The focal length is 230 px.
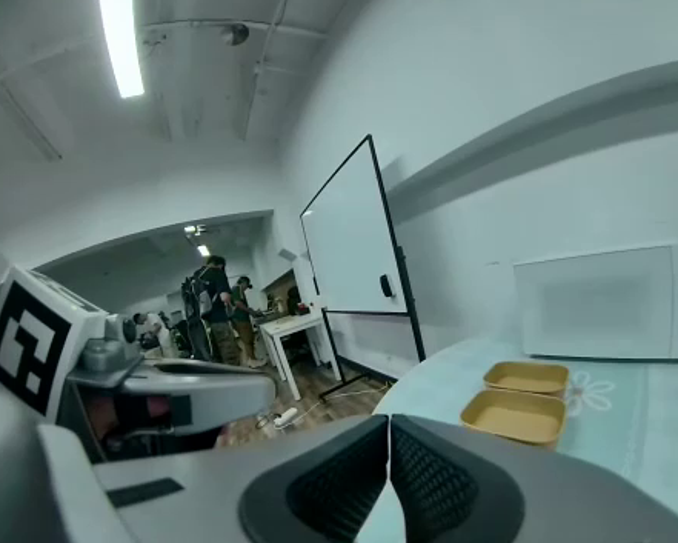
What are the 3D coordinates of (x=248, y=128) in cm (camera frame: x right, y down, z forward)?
(-115.6, -174.3, 270.6)

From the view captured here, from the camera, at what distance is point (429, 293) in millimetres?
1304

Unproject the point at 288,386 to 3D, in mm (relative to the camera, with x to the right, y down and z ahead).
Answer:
(-645, 1333, 2580)

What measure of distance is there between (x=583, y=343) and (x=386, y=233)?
2.930 ft

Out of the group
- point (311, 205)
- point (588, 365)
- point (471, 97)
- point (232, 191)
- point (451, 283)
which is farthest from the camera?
point (232, 191)

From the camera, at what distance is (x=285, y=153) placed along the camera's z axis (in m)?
2.819

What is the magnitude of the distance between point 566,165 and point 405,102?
31.32 inches

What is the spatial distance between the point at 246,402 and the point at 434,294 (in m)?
1.286

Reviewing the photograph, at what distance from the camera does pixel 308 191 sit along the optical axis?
231.9 centimetres

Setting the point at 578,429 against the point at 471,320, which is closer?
the point at 578,429

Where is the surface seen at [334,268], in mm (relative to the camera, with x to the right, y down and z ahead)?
(-35, -23, 1737)

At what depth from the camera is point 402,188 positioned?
1249 millimetres

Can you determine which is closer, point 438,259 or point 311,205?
point 438,259

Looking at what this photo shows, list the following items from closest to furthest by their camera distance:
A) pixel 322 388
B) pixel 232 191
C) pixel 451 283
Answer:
pixel 451 283 < pixel 322 388 < pixel 232 191

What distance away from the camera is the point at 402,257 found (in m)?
1.043

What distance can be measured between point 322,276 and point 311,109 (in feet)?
4.925

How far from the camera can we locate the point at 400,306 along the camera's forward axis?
3.574ft

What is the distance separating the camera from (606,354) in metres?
0.271

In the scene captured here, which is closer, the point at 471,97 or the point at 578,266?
the point at 578,266

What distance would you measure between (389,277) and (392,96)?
960mm

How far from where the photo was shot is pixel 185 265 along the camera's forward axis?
5.018 meters

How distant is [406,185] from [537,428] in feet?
3.981

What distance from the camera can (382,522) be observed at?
0.195 meters
